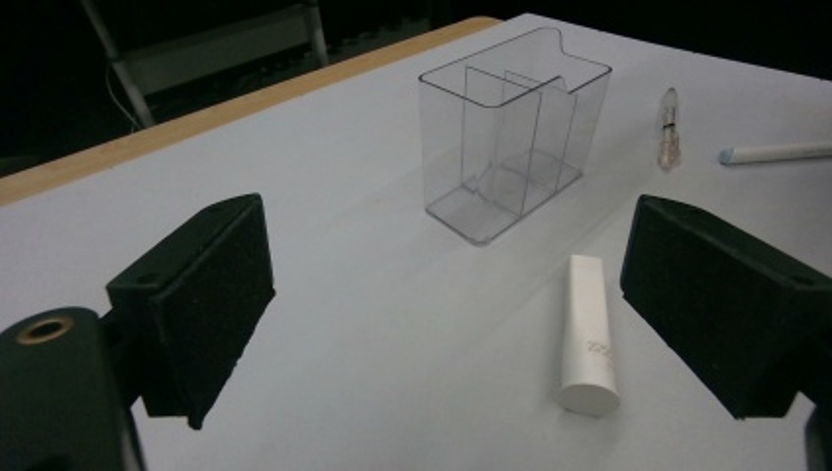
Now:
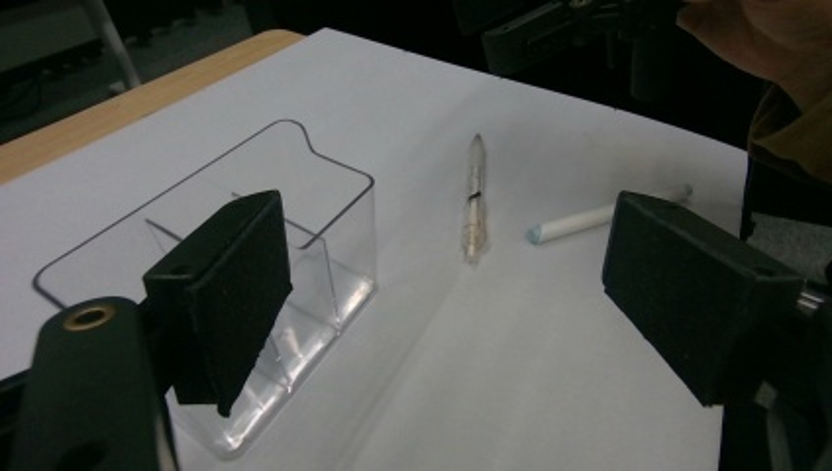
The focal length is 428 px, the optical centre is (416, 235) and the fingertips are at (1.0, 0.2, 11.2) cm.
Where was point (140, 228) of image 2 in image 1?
[464, 70]
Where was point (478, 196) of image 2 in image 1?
[672, 126]
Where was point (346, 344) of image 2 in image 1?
[560, 201]
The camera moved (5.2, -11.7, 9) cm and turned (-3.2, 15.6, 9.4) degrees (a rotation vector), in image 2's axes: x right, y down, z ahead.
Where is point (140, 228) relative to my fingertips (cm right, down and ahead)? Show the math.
Same point in image 1: (464, 70)
Lens distortion: small
Corrected for the turn = (464, 70) rotated by (3.2, -15.6, -9.4) degrees = (316, 43)
Parallax in y = 43 - 228 = -185 px
Pixels from centre = 43 - 235 = -192 px
Depth = (focal length * move down - pixels from centre * move ahead) / parallax = (428 * (-11.7) - (-192) * 9) / (-185) = (-5007.6 - (-1728)) / (-185) = -3279.6 / (-185) = 17.7 cm
Right of the camera = (x - centre x) * depth / focal length = (140 - 416) * 17.7 / 428 = -11.4 cm
Down from the camera = (y - centre y) * depth / focal length = (228 - 235) * 17.7 / 428 = -0.3 cm
Offset = (right, down, depth) - fingertips = (-11.4, -0.3, 17.7) - (1.0, 0.2, 11.2) = (-12.4, -0.5, 6.5) cm
If I closed now, would that point be between the fingertips? no
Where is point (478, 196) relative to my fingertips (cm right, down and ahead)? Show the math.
Same point in image 1: (672, 126)
Lens distortion: small
Corrected for the turn = (672, 126) rotated by (3.2, -15.6, -9.4) degrees = (516, 85)
Parallax in y = 85 - 196 = -111 px
Pixels from centre = 85 - 235 = -150 px
Depth = (focal length * move down - pixels from centre * move ahead) / parallax = (428 * (-11.7) - (-150) * 9) / (-111) = (-5007.6 - (-1350)) / (-111) = -3657.6 / (-111) = 33.0 cm
Right of the camera = (x - centre x) * depth / focal length = (478 - 416) * 33.0 / 428 = 4.8 cm
Down from the camera = (y - centre y) * depth / focal length = (196 - 235) * 33.0 / 428 = -3.0 cm
Offset = (right, down, depth) - fingertips = (4.8, -3.0, 33.0) - (1.0, 0.2, 11.2) = (3.8, -3.2, 21.8) cm
If I closed now, would that point be between the fingertips? no
